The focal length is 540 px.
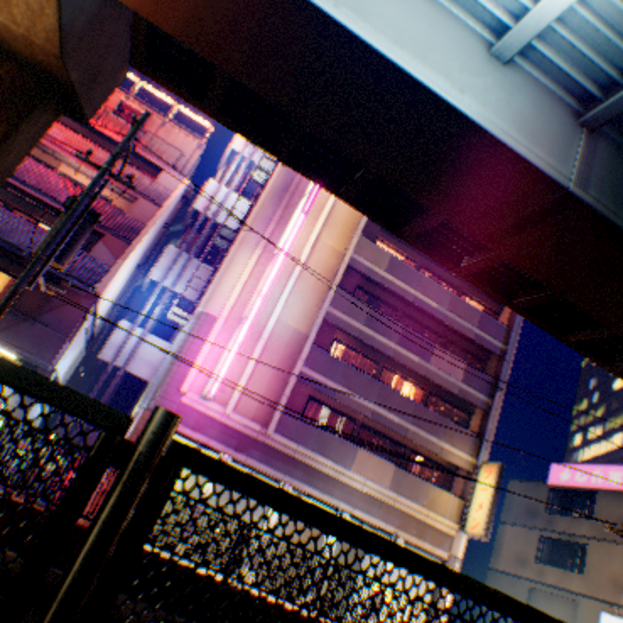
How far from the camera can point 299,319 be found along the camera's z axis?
2491 centimetres

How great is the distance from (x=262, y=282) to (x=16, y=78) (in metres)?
14.3

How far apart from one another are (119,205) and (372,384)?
15.4 m

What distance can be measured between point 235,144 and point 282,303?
12.1 meters

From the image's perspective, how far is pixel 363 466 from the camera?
24.3m

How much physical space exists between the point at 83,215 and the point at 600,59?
11016 mm

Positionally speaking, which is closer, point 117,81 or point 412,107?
point 412,107

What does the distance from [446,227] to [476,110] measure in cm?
538

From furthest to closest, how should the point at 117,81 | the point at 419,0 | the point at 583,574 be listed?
the point at 583,574
the point at 117,81
the point at 419,0

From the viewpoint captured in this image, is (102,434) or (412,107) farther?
(412,107)

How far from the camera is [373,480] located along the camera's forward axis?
24365 millimetres

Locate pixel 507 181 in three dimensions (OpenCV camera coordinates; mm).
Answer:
(2925, -1945, 7816)

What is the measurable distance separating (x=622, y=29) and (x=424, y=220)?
5.59 m

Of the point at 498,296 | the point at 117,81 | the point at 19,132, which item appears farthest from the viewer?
the point at 498,296

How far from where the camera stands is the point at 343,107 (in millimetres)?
7842

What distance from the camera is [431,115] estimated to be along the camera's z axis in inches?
287

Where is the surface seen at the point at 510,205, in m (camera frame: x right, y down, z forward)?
(3.13, -1.67, 8.23)

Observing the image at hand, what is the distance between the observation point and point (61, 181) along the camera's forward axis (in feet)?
79.8

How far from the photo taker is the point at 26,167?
2365 centimetres

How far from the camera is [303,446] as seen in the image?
77.1 feet

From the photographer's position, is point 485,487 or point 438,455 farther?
point 438,455

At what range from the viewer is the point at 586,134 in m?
7.91

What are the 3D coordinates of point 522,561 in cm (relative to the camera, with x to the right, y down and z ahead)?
(1329, 1558, 3425)
